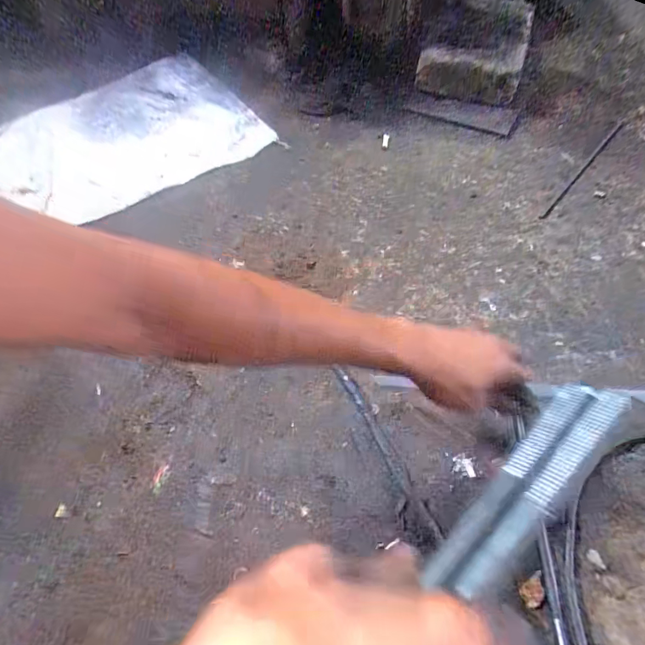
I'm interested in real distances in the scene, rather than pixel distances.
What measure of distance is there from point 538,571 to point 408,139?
0.758 meters

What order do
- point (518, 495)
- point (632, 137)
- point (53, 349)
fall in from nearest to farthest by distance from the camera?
point (518, 495) < point (53, 349) < point (632, 137)

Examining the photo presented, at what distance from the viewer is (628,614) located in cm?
42.9

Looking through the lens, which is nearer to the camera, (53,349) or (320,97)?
(53,349)

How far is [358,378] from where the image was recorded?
1.871 ft

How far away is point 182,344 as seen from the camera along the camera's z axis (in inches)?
11.28

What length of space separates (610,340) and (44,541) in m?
0.758

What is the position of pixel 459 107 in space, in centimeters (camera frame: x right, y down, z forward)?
(27.4, -43.0, 85.9)

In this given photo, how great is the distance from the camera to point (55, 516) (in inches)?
19.58

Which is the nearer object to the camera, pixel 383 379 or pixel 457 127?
pixel 383 379

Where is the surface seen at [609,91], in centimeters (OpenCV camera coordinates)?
(61.0, -49.1, 91.2)

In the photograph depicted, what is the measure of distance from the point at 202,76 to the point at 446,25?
58.9 centimetres

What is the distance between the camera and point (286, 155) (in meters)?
0.861

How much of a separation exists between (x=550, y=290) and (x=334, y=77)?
1.752ft

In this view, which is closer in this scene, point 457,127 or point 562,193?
point 562,193

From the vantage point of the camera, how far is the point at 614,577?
44.4 cm

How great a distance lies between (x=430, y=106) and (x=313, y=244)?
1.310 feet

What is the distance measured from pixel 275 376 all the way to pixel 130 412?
0.194m

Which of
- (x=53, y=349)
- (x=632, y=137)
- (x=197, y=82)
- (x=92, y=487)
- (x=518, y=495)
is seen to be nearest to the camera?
(x=518, y=495)

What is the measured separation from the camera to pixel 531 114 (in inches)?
35.31

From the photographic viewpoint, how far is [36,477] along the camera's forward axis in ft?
1.741

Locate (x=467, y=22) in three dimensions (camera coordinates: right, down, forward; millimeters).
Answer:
(290, -602, 859)

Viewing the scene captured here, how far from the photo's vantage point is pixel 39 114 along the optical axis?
39.78 inches
